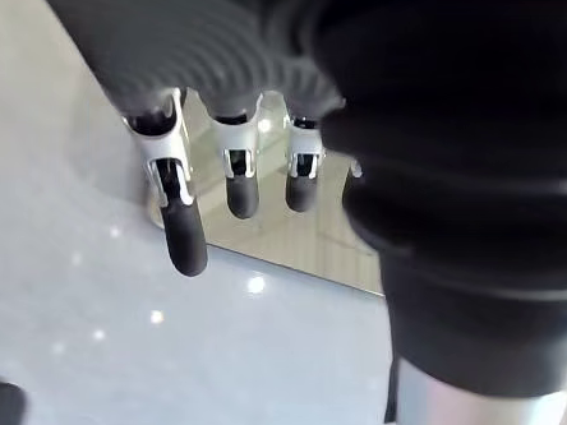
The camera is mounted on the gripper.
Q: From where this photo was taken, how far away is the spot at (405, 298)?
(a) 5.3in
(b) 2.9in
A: (b) 2.9in
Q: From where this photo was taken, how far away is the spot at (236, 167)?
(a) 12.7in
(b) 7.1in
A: (b) 7.1in
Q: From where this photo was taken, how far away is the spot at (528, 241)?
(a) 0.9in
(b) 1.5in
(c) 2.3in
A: (c) 2.3in
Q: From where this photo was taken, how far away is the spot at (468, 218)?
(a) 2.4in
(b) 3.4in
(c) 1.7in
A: (a) 2.4in
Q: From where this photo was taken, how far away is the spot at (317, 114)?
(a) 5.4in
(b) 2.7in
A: (a) 5.4in
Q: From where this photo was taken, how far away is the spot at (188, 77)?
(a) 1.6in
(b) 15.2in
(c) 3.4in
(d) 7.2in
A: (c) 3.4in
